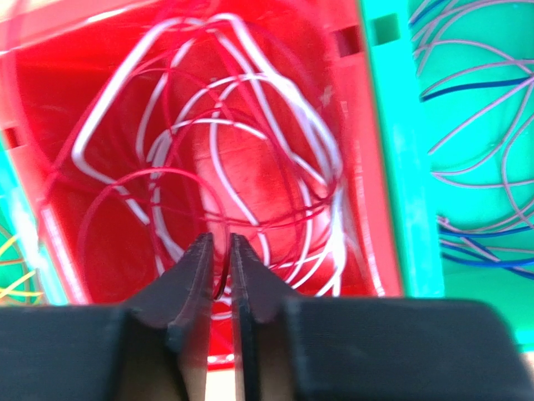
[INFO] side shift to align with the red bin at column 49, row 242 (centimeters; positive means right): -6.4
